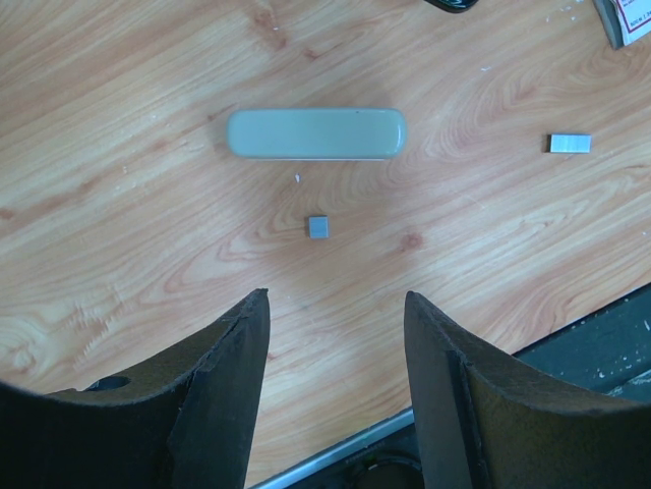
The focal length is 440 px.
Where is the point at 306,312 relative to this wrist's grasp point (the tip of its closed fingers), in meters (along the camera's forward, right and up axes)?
(0.165, -0.017, -0.030)

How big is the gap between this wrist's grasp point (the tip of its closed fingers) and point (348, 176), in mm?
164

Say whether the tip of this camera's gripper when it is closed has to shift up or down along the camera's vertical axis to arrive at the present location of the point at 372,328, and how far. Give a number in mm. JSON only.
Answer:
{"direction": "down", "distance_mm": 42}

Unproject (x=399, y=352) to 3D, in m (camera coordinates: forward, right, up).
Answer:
(0.323, 0.055, -0.080)

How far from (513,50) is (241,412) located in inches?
11.49

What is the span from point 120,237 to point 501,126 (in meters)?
0.270

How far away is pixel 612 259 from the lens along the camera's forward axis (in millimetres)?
320

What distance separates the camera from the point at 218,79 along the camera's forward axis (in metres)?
0.284

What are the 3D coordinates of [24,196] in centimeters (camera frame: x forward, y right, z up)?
(29.0, -19.6, 3.1)

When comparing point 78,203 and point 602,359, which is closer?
point 78,203

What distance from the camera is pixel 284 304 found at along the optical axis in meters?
0.312

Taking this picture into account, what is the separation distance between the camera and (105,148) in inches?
11.32

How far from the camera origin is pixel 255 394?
0.124 meters

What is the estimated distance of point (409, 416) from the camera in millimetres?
333

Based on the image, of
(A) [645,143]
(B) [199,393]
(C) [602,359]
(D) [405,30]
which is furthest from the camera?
(C) [602,359]

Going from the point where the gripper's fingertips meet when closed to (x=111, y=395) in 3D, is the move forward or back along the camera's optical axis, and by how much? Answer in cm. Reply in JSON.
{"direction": "back", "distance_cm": 8.6}

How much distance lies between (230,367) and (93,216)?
0.246 metres

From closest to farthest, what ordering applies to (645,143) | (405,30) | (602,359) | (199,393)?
1. (199,393)
2. (405,30)
3. (645,143)
4. (602,359)

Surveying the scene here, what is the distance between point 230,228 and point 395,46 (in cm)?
16.3

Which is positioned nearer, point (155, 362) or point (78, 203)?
point (155, 362)

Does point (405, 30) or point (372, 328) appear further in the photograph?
point (372, 328)

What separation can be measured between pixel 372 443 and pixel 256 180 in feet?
0.702

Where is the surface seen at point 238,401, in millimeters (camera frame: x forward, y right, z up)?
(101, -20, -36)

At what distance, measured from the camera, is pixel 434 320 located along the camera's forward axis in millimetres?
112

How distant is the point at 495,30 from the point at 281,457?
341 millimetres

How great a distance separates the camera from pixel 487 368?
0.273 ft

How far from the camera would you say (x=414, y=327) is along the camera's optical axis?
12.5 centimetres
